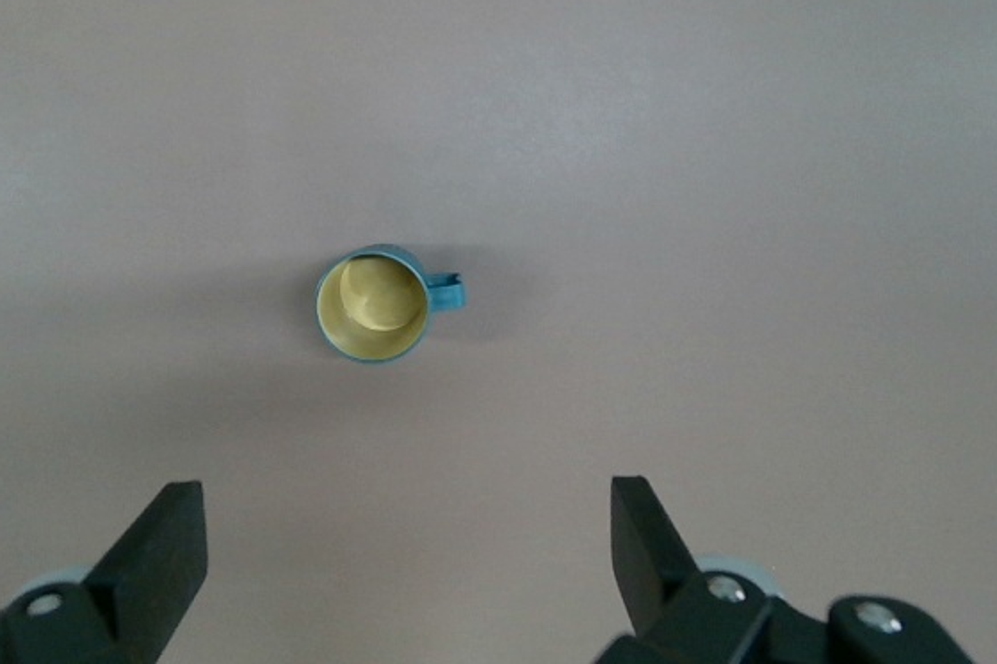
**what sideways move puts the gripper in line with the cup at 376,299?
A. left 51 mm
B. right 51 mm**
A.

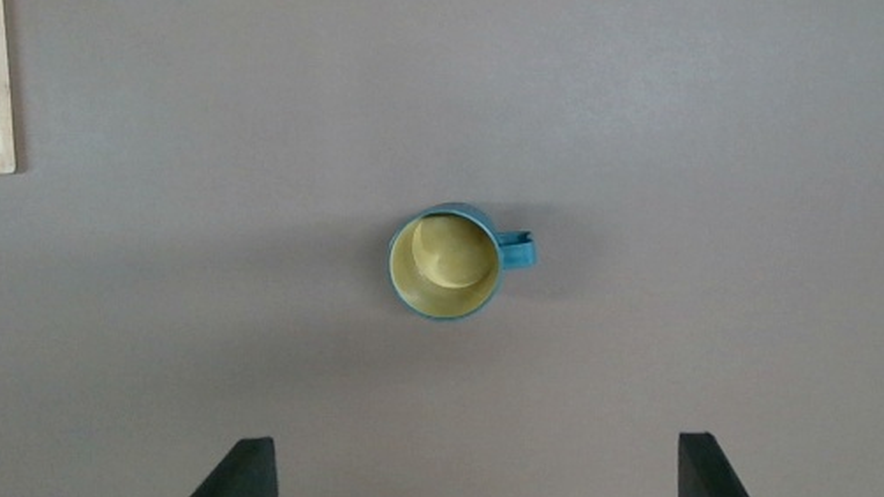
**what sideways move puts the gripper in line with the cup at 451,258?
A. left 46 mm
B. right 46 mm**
A.

